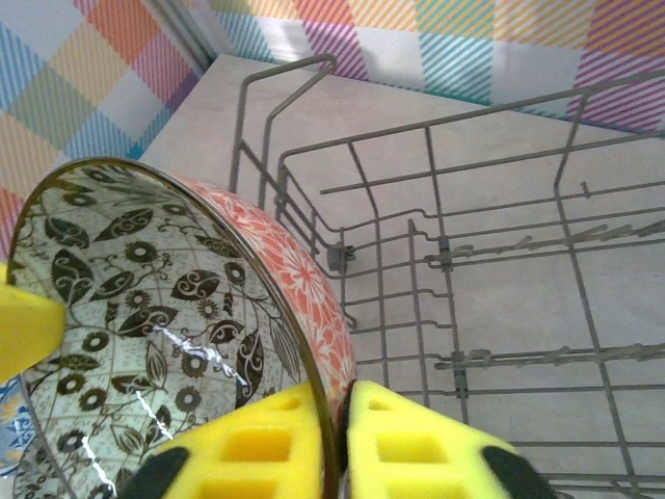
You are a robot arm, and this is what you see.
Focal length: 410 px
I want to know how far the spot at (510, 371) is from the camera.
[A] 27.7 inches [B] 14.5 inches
[B]

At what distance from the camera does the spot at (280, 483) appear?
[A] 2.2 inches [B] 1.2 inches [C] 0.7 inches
[A]

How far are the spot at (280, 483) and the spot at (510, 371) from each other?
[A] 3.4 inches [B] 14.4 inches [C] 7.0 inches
[B]

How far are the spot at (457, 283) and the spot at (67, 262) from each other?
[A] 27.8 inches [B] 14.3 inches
[B]

